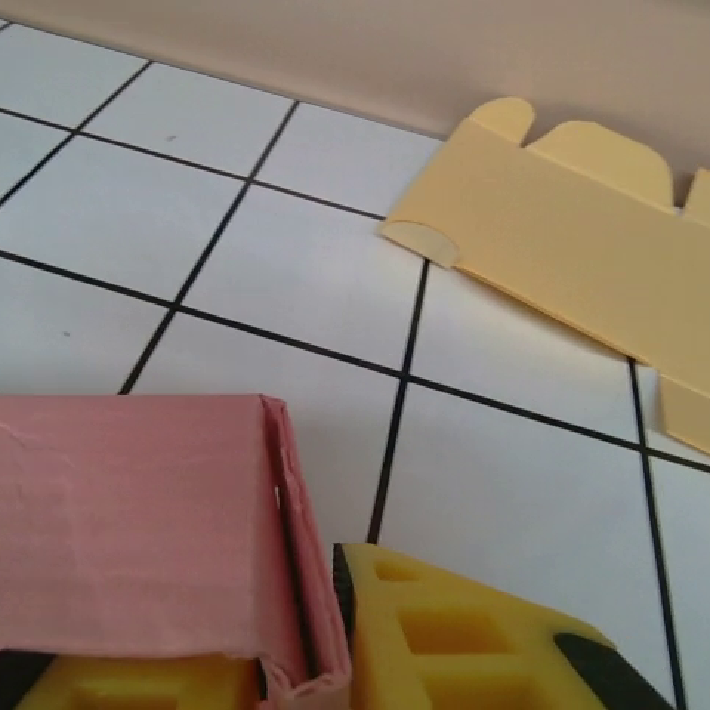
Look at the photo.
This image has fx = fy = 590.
- Where would the yellow cardboard at [565, 221] land, bottom or top, once the image is given a quarter-turn counterclockwise?
- Top.
- Where should a robot be, left or right of the yellow cardboard at [565, 221], to pull it away from the side edge of the picture it's nearest?
- Left.
